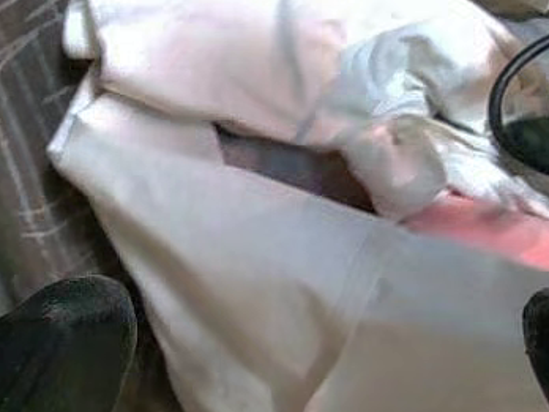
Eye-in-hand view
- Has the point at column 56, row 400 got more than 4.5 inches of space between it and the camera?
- no
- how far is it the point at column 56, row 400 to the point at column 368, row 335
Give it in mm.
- about 178 millimetres
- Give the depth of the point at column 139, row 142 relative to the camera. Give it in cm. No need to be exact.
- about 32 centimetres
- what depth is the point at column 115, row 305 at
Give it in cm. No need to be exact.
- about 9 centimetres
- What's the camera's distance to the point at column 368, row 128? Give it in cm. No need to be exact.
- about 38 centimetres
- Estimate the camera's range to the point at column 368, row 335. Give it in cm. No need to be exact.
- about 24 centimetres
